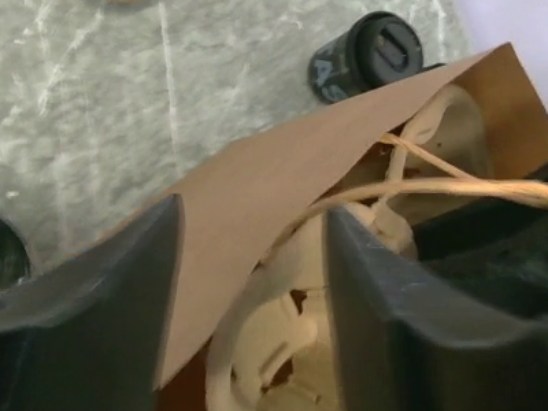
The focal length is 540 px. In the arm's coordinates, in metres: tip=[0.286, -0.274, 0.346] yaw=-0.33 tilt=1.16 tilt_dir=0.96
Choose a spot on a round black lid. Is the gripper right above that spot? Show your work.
Round black lid: pixel (388, 44)
Where the gripper would land: (41, 233)
Gap right in the picture ≈ 0.265 m
Gap up in the picture ≈ 0.180 m
Picture right, in the arm's axes = (cos(yaw), sin(yaw)) = (cos(-0.33), sin(-0.33)) = (0.946, -0.324)
Picture up, in the arm's axes = (-sin(yaw), cos(yaw)) = (0.324, 0.946)
Move = gap right · picture right + gap up · picture up = 0.265 · (0.946, -0.324) + 0.180 · (0.324, 0.946) = (0.309, 0.084) m
New position = tip + move = (0.286, -0.274) + (0.309, 0.084) = (0.595, -0.190) m
Distance to move = √(0.309² + 0.084²) = 0.320 m
Lined up (within 0.02 m)? 0.320 ≥ 0.02, so no
